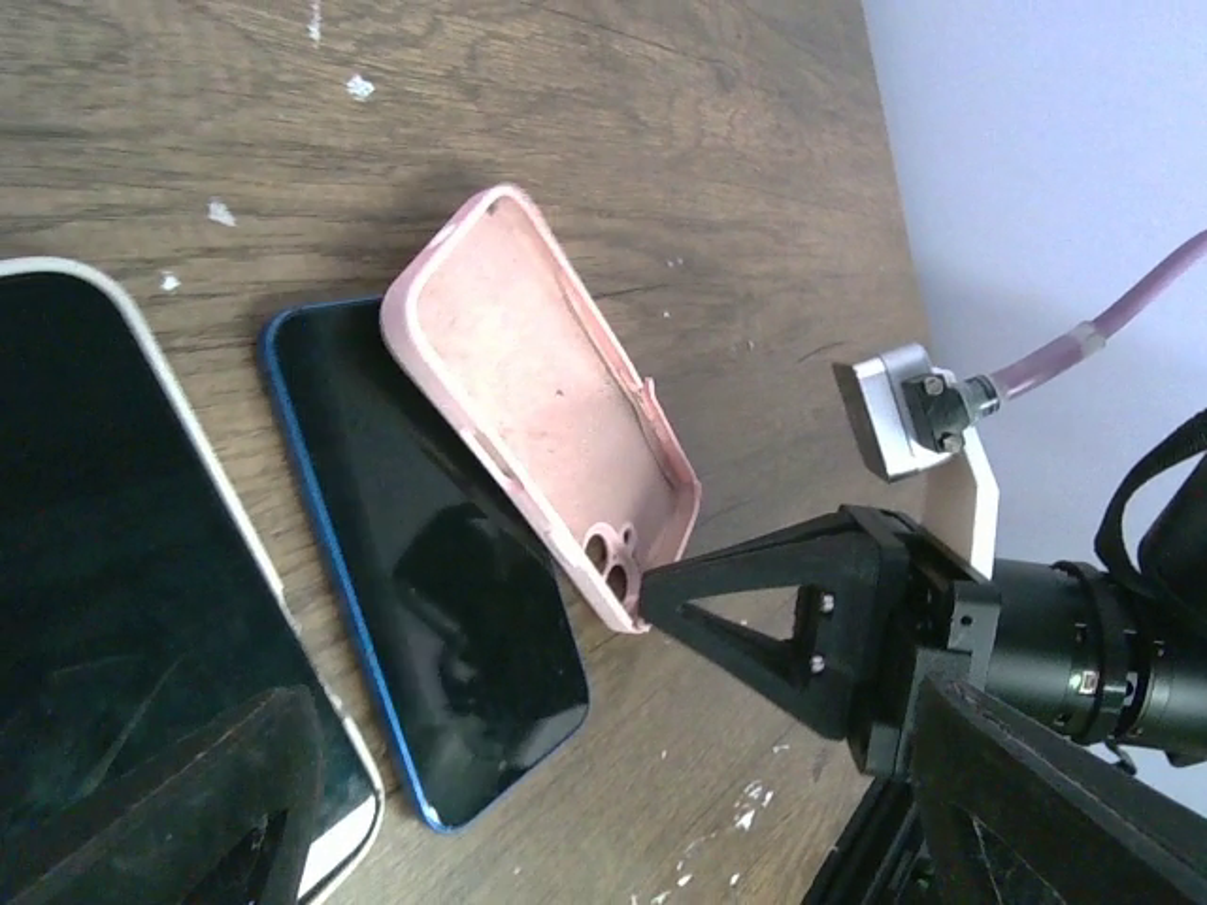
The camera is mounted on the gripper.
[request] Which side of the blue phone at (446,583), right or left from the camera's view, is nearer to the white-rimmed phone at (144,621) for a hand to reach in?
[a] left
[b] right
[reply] [a] left
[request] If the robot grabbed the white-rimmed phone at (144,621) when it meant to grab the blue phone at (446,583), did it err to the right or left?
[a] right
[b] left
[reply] [b] left
